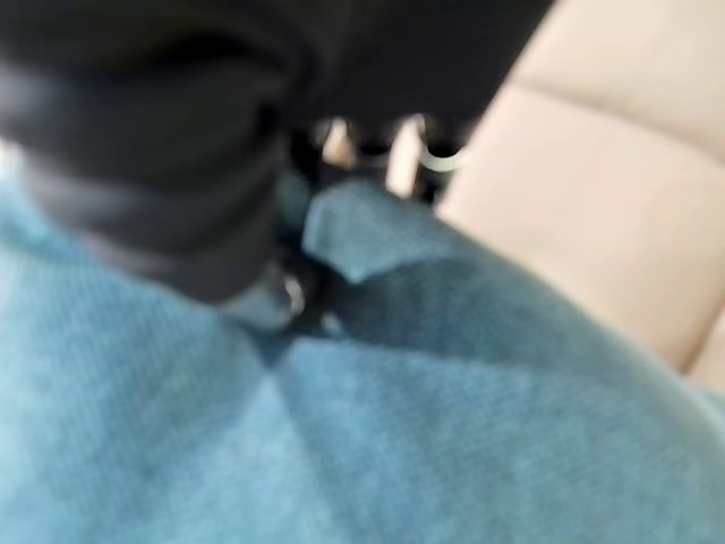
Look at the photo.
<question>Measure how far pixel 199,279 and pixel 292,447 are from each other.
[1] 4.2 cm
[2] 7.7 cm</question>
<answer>1</answer>
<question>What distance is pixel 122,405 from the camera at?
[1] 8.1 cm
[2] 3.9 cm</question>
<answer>1</answer>
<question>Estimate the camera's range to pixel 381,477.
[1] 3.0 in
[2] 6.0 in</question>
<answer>1</answer>
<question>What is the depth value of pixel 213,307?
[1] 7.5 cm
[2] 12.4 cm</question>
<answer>1</answer>
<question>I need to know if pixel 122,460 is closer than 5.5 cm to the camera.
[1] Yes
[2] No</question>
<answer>2</answer>
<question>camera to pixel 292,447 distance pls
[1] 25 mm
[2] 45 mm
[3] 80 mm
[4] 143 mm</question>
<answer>3</answer>
